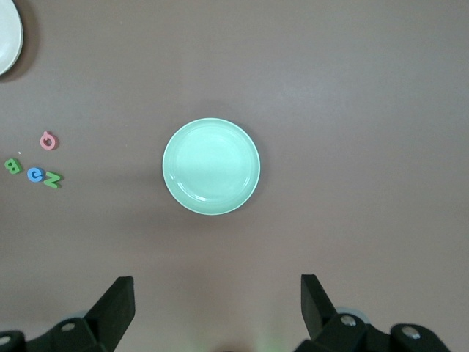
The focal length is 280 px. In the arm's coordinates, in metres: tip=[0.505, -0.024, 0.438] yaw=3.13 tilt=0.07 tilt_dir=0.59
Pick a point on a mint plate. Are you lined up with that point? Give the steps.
Mint plate: pixel (212, 166)
Going straight down, the gripper lands at: (240, 173)
Offset right in the picture ~ -0.060 m
Offset up in the picture ~ 0.014 m
Picture right, in the arm's axes = (cos(yaw), sin(yaw)) = (cos(3.13), sin(3.13)) = (-1.000, 0.012)
Picture up, in the arm's axes = (-sin(yaw), cos(yaw)) = (-0.012, -1.000)
Move = offset right * picture right + offset up * picture up = -0.060 * (-1.000, 0.012) + 0.014 * (-0.012, -1.000) = (0.060, -0.015) m
New position = tip + move = (0.505, -0.024) + (0.060, -0.015) = (0.565, -0.039) m
Length of the move = sqrt(0.060**2 + (-0.015)**2) = 0.062 m
Lined up (within 0.02 m)? 0.062 >= 0.02, so no
